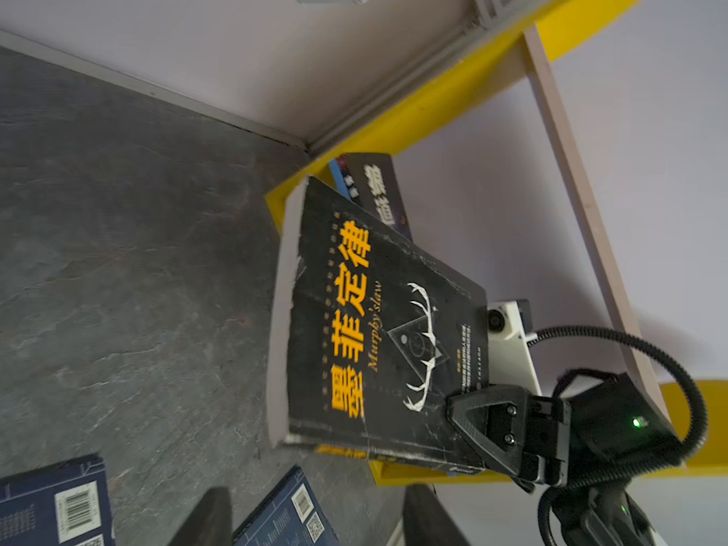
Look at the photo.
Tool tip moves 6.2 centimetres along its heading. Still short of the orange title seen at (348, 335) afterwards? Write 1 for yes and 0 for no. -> 1
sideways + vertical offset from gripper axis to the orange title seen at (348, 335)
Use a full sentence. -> The in-plane displacement from the gripper axis to the orange title seen at (348, 335) amounts to 2.4 centimetres right and 2.2 centimetres down.
